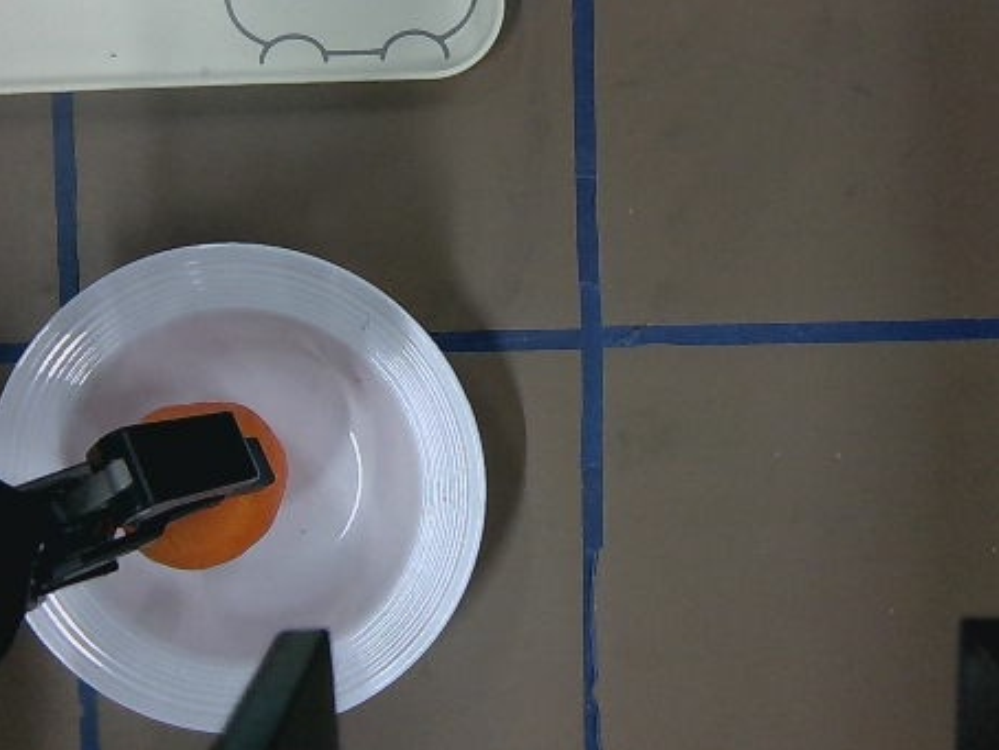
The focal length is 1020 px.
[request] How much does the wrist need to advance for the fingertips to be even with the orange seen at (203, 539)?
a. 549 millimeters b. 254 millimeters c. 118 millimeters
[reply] b.
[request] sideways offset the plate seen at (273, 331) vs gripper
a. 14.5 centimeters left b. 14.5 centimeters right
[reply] a.
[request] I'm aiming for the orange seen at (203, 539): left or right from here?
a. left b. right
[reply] a.
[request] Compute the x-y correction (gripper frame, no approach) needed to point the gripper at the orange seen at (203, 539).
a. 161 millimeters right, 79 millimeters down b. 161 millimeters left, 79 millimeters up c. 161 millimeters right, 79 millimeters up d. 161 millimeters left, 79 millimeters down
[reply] d.
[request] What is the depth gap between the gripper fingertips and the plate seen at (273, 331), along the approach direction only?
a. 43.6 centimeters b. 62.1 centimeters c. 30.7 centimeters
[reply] c.
